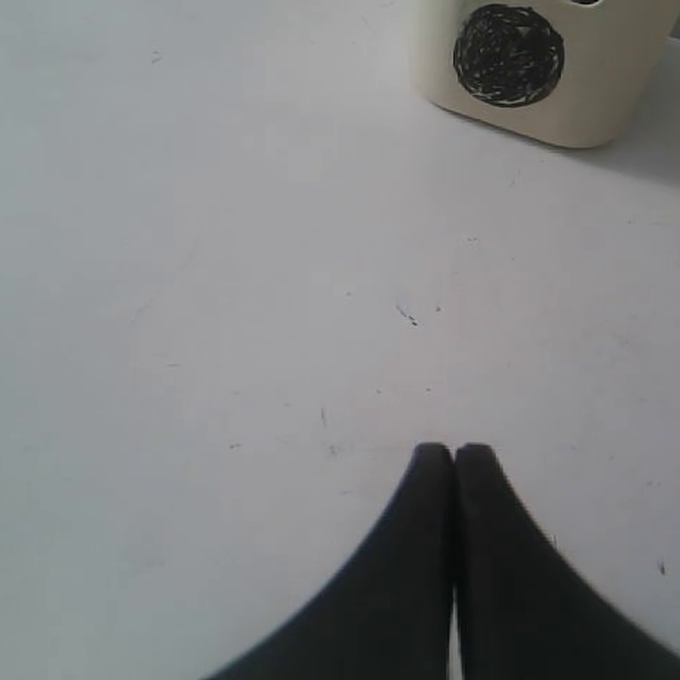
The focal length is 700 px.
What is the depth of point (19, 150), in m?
0.317
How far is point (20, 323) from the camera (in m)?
0.247
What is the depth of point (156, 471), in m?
0.216
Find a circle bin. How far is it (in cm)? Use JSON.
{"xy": [530, 85], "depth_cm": 37.7}
